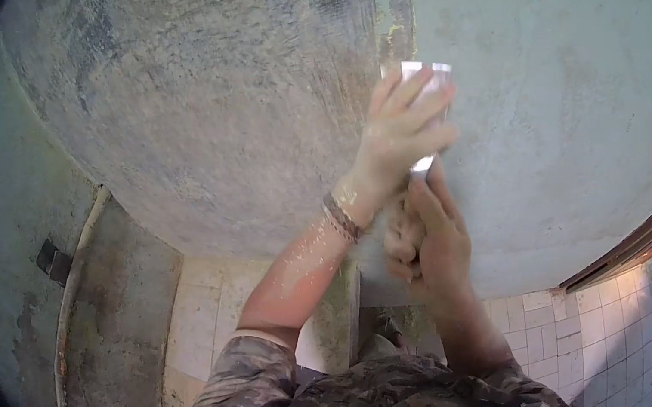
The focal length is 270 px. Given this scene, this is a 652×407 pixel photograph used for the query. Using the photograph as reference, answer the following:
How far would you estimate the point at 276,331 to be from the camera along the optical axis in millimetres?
288

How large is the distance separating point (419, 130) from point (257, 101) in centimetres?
18.9

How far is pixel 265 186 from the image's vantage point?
0.436 meters

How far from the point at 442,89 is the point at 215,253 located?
77.4 centimetres

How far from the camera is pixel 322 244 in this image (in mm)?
286

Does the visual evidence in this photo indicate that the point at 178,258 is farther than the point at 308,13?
Yes

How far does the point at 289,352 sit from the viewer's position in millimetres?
261

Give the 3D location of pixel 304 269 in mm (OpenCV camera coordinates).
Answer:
(-25, 74, 289)

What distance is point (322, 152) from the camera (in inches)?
13.95

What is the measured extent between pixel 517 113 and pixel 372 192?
210mm

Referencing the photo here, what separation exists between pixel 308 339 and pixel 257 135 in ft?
1.700

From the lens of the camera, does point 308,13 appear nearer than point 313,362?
Yes

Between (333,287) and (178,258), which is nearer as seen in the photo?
(333,287)

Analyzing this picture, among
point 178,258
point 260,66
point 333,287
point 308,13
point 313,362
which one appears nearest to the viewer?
point 308,13

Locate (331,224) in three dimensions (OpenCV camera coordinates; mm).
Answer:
(6, 23, 283)

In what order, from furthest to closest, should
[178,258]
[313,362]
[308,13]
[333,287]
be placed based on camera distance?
1. [178,258]
2. [333,287]
3. [313,362]
4. [308,13]

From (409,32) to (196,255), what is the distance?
883 mm

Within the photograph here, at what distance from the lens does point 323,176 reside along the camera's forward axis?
1.306 feet

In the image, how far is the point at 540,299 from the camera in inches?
42.20

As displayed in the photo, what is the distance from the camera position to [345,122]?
30.7cm

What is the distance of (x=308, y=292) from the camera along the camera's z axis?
0.291 m

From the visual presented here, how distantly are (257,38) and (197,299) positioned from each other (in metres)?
0.783

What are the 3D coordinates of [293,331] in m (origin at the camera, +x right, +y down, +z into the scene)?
(-0.045, 0.162, 0.308)
